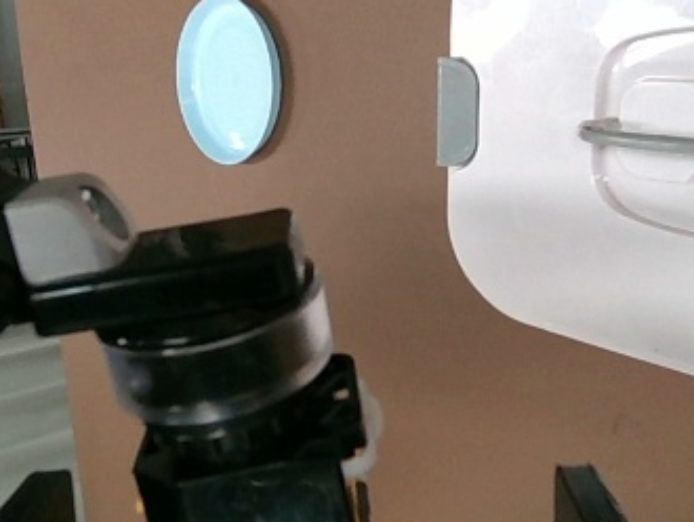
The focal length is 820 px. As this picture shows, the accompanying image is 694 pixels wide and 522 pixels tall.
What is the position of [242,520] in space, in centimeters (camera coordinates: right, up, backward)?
(-1.5, -3.7, -12.0)

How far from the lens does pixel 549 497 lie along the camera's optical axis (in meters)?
0.676

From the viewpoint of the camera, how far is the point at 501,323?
676 millimetres

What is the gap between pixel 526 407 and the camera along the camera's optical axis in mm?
675

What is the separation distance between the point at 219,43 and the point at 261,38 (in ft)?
0.252

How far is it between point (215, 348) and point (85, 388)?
1326mm

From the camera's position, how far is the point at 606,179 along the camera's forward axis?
1.360ft

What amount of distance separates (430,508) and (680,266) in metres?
0.462

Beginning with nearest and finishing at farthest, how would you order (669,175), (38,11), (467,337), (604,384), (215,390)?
(215,390) → (669,175) → (604,384) → (467,337) → (38,11)

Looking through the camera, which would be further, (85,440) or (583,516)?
(85,440)

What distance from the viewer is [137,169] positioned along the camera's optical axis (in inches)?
43.05

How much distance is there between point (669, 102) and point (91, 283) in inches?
13.31

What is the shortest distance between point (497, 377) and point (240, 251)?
23.90 inches

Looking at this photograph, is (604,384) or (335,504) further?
(604,384)

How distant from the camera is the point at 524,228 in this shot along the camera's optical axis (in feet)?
1.495

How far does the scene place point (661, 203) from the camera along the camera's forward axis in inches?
15.52

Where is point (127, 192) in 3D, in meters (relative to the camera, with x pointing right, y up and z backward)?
(-0.302, 0.095, -1.125)

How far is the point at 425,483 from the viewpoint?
0.785 m

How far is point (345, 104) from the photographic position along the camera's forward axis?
2.515 ft

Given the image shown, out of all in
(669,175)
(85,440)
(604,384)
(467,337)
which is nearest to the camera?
(669,175)

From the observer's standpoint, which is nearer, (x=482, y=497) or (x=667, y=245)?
(x=667, y=245)

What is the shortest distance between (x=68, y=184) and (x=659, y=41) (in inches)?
13.27

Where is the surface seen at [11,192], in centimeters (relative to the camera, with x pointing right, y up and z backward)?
(-4.6, 0.9, -11.2)
